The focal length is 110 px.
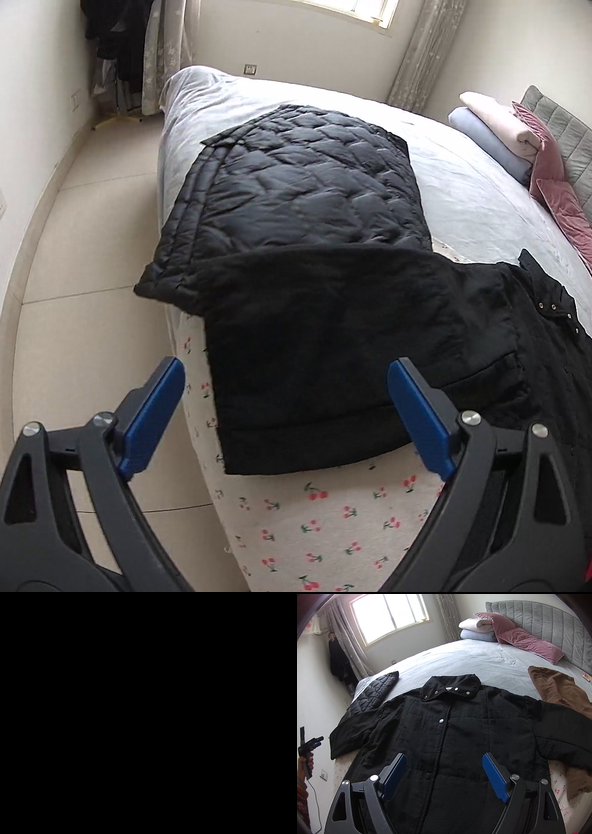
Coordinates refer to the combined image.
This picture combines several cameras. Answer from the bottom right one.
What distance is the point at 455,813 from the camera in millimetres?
183

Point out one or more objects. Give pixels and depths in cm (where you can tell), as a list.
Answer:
- window (391, 616)
- bed sheet (463, 660): 69.5 cm
- black jacket (444, 732): 32.3 cm

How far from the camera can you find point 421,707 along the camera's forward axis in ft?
1.351

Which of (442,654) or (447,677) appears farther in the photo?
(442,654)

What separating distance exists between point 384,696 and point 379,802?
26.22 inches

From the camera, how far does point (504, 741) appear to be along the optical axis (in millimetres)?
258

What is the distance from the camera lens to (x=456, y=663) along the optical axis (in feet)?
2.209

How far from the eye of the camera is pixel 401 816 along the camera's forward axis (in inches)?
7.39

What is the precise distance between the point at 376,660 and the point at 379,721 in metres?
2.109

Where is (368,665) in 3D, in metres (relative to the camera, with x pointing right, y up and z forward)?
(-1.412, 1.048, 1.569)

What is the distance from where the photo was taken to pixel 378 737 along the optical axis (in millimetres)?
350

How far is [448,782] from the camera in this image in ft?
0.765

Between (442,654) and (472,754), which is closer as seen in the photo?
(472,754)

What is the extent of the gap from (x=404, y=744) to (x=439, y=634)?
8.258ft

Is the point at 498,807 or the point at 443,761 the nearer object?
the point at 498,807

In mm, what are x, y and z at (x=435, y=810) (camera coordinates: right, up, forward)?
(-21, -190, 194)

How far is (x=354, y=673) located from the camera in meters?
1.386

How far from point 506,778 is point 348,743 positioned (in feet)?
1.717
